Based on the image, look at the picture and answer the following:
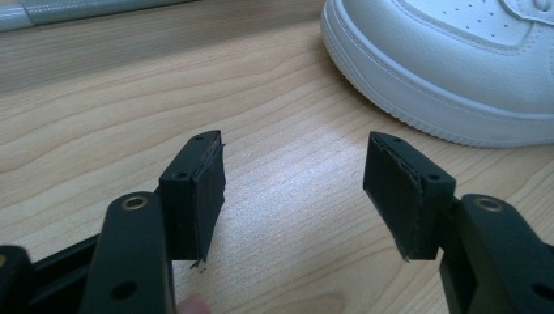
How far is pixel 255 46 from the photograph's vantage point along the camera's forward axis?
183 millimetres

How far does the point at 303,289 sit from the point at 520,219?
79 mm

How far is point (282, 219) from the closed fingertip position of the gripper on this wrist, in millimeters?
39

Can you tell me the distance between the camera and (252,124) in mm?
152

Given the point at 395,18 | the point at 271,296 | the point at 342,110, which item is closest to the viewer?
the point at 271,296

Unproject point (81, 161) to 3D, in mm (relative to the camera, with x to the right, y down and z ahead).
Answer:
(-86, 2, 124)

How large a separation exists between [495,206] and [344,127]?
10.0 centimetres

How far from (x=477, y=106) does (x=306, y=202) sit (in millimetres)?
106

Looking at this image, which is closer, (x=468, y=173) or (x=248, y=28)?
(x=468, y=173)

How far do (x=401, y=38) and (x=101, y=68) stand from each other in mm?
161

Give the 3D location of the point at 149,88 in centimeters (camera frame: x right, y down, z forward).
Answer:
(-6.8, -3.7, 15.1)

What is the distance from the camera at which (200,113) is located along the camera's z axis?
5.88 inches

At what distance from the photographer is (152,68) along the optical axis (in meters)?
0.158

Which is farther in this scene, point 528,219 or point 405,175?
point 528,219

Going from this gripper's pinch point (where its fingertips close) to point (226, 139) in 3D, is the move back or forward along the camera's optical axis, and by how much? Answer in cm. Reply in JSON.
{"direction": "forward", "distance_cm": 3.7}

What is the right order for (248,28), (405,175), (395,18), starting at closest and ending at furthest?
1. (405,175)
2. (395,18)
3. (248,28)

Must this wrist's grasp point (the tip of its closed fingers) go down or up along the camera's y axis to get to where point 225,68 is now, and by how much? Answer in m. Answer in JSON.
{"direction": "up", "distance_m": 0.048}

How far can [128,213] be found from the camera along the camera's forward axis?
0.221 feet

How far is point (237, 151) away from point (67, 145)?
7.6cm

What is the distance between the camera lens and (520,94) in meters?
0.141

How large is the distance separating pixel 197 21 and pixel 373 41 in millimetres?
111

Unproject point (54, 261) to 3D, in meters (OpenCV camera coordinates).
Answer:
(-0.049, 0.023, 0.062)

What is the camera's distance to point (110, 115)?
0.454 ft

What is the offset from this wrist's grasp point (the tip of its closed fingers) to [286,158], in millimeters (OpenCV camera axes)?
(0, 5, 38)

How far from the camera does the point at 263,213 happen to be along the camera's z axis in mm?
129

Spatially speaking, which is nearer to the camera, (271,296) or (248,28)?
(271,296)

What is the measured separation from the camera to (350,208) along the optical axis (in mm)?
139
